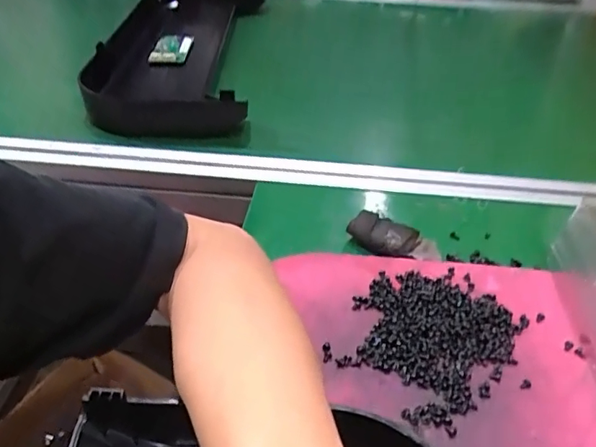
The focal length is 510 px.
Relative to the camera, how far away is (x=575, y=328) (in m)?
0.34

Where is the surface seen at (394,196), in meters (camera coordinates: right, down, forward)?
(0.088, -0.025, 0.468)

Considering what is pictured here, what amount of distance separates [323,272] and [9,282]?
0.676ft

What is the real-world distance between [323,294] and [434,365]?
0.09 meters

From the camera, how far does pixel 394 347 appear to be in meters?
0.32

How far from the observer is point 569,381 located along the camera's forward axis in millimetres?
312

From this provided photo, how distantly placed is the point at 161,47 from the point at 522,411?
65.7 cm

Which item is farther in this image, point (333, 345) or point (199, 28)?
point (199, 28)

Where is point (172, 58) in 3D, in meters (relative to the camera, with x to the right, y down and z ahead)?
(-0.171, -0.226, 0.704)

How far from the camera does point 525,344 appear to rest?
328mm

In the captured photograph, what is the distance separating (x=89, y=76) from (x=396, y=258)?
39.4 centimetres

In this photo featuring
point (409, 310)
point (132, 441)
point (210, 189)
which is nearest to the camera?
point (132, 441)

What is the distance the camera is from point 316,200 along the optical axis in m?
0.47

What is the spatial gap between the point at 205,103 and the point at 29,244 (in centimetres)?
33.6

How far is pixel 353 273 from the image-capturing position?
373 millimetres

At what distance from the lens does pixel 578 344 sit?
0.33 metres

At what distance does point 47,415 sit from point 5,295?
819 millimetres

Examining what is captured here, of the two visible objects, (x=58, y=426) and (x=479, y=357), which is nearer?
(x=479, y=357)

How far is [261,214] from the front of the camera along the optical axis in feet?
1.66

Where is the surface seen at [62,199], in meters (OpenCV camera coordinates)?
(-0.126, -0.013, 0.276)

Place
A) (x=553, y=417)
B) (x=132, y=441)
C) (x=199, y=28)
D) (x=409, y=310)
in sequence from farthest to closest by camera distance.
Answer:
(x=199, y=28) → (x=409, y=310) → (x=553, y=417) → (x=132, y=441)

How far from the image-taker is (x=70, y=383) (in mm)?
942

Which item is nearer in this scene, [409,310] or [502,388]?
[502,388]
